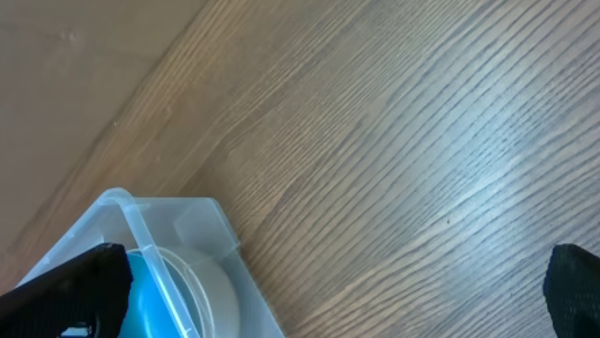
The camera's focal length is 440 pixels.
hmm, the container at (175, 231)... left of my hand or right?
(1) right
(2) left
(2) left
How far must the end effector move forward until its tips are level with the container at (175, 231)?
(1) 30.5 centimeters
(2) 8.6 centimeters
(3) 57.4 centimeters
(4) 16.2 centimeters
(1) 30.5 centimeters
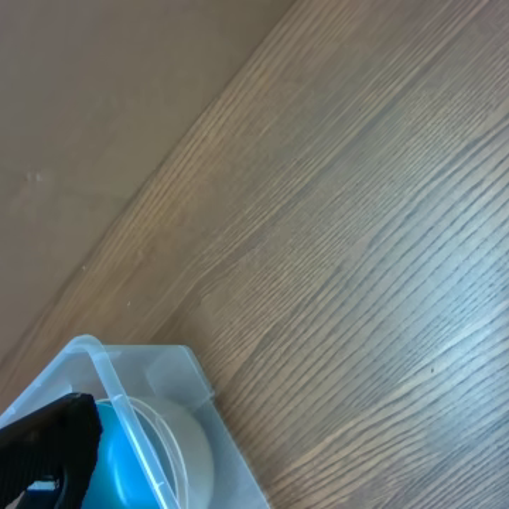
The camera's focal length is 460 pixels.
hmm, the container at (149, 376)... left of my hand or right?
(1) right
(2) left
(2) left
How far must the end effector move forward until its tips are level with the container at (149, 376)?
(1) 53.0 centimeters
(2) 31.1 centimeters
(2) 31.1 centimeters
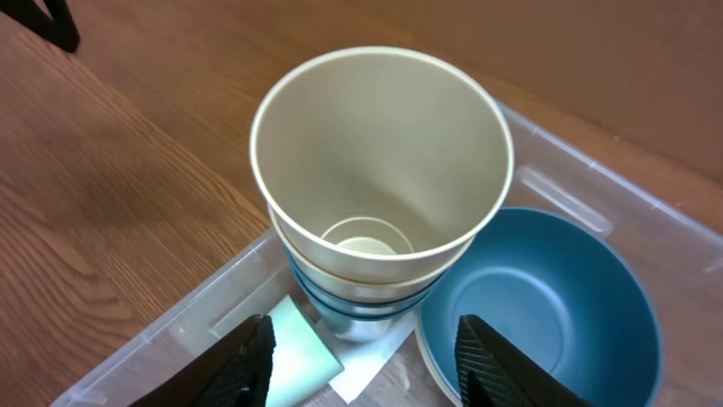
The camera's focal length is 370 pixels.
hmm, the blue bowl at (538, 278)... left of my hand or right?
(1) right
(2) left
(1) right
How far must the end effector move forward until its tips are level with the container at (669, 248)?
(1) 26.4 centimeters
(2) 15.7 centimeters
(1) 26.4 centimeters
